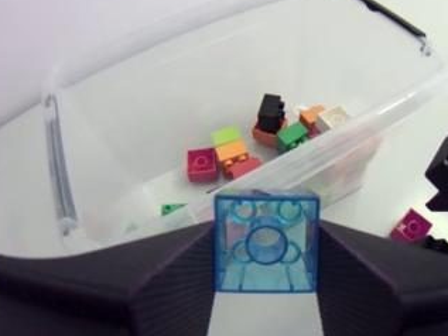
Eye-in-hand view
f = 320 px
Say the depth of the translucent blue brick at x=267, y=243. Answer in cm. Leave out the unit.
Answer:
9.7
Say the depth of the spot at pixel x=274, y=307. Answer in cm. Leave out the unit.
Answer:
28.1
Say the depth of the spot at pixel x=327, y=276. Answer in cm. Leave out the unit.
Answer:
8.2
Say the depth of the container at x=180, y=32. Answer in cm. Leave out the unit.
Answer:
26.5
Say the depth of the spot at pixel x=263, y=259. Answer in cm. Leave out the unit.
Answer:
9.7
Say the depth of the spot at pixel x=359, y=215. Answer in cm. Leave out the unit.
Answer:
31.6
